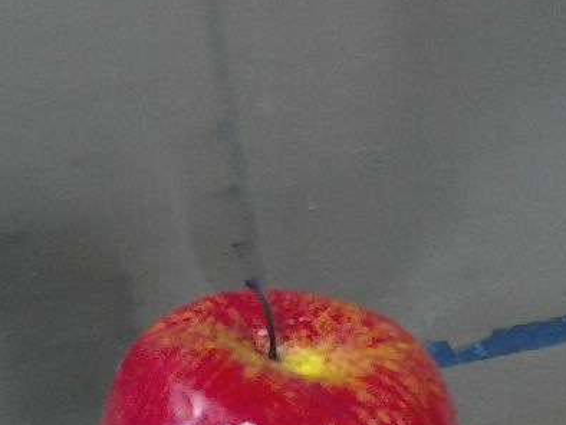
Prompt: Pick the farther one: point x=180, y=372 or point x=38, y=323.
Options: point x=38, y=323 | point x=180, y=372
Response: point x=38, y=323

Prompt: Which lies at a shorter distance from the camera: point x=558, y=249 or point x=0, y=157?
Options: point x=558, y=249 | point x=0, y=157
Response: point x=0, y=157

Prompt: Work out how far point x=0, y=157 is from point x=38, y=323.
Options: 5.6 cm | 8.8 cm
Response: 5.6 cm

Prompt: How far away does point x=483, y=273 sit from the point where this was shot?
Options: 79.9 cm | 43.5 cm | 12.9 cm | 23.6 cm
Response: 23.6 cm

Prompt: Give the depth of point x=496, y=260 relative to the camera.
Options: 10.8 cm | 23.6 cm
Response: 23.6 cm

Prompt: Compute the depth of point x=435, y=15 in camera coordinates.
Options: 15.7 cm | 22.1 cm
Response: 22.1 cm

Prompt: Find the real distance, not the image one, between point x=496, y=260 and point x=483, y=273. Answer in cm.
Response: 0.6 cm.

Prompt: what is distance between point x=180, y=372 and point x=558, y=249
Options: 8.7 cm | 16.0 cm
Response: 16.0 cm

